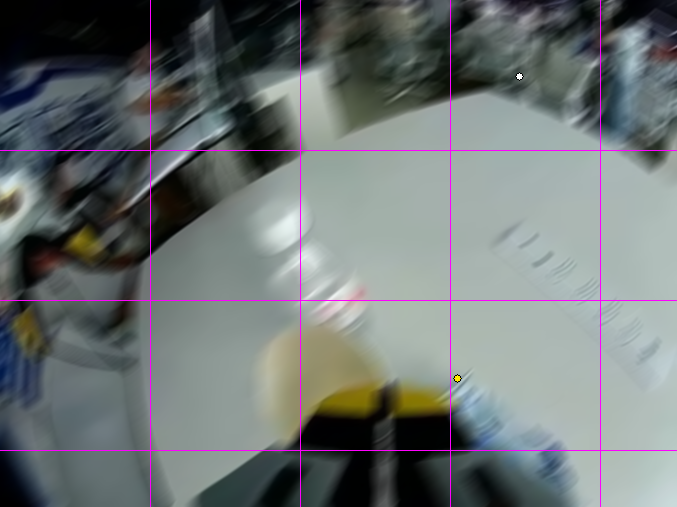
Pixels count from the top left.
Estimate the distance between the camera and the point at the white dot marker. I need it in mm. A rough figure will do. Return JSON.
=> {"result_mm": 1910}
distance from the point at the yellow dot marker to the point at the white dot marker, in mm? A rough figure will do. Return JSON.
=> {"result_mm": 3178}
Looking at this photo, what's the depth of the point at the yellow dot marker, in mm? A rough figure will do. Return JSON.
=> {"result_mm": 216}
